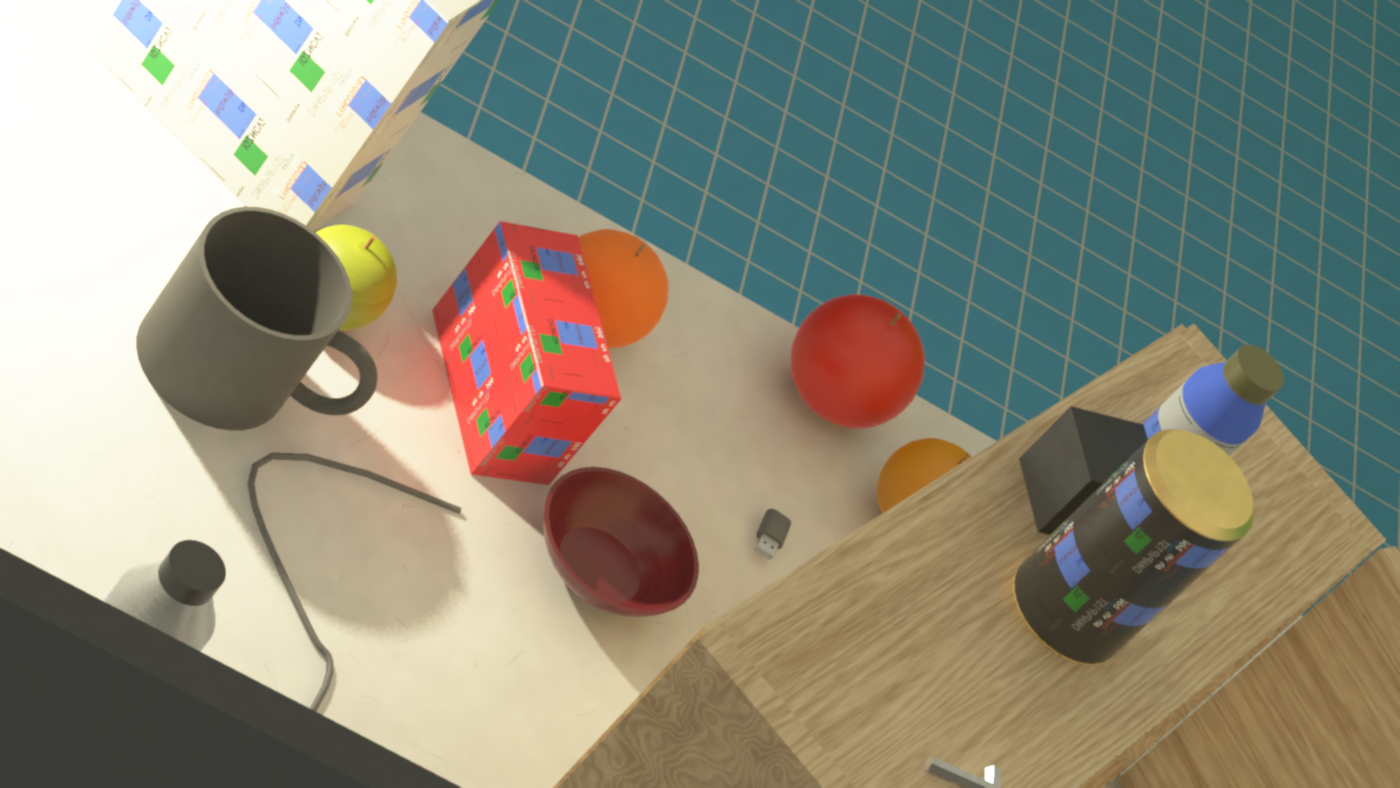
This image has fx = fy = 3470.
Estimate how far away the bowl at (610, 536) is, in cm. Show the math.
Actual span: about 10.0 cm
Endpoints: (556, 482), (679, 605)
Apparent span = sqrt((679 - 556)^2 + (605 - 482)^2) = 174 px
Depth = focal length * actual span / apparent span = 3470 * 10.0 / 174 = 199.4 cm
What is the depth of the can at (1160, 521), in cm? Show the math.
Actual span: about 13.3 cm
Endpoints: (1039, 640), (1228, 456)
Apparent span = sqrt((1228 - 1039)^2 + (640 - 456)^2) = 264 px
Depth = focal length * actual span / apparent span = 3470 * 13.3 / 264 = 174.8 cm
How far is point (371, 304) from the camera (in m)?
1.972
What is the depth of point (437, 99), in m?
3.157
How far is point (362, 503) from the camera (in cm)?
193.1
